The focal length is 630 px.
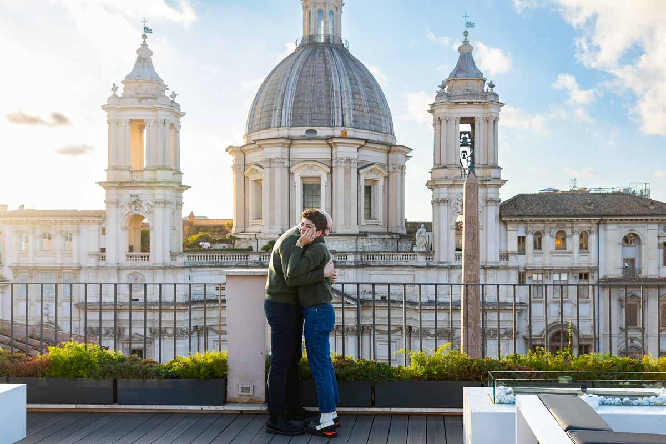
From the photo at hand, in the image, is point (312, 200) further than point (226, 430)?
Yes

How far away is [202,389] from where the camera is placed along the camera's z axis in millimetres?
5930

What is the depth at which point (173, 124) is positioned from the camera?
123 ft

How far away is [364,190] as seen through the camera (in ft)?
138

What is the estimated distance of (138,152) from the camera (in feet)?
127

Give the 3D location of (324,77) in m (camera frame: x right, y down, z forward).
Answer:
(-0.57, -9.59, 41.72)

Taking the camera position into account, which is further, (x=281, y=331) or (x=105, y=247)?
(x=105, y=247)

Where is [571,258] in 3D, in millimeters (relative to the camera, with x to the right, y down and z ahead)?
(14095, 2145, 36969)

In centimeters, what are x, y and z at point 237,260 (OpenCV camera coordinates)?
(-544, 216, 3562)

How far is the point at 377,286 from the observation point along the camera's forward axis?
35594mm

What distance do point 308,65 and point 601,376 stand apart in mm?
39354

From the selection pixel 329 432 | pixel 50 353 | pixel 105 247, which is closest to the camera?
pixel 329 432

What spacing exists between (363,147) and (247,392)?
3625 cm

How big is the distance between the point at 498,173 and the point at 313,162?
38.3 feet

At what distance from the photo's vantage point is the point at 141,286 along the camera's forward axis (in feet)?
122

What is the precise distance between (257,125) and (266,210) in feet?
20.6

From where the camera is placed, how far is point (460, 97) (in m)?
35.3

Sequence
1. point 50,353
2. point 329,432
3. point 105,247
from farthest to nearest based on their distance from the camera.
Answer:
point 105,247
point 50,353
point 329,432

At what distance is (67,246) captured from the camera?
36.6m

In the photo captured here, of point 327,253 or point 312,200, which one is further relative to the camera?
point 312,200

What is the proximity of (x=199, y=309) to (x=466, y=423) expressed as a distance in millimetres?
29161

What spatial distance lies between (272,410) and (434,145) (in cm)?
3213

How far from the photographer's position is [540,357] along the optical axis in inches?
244
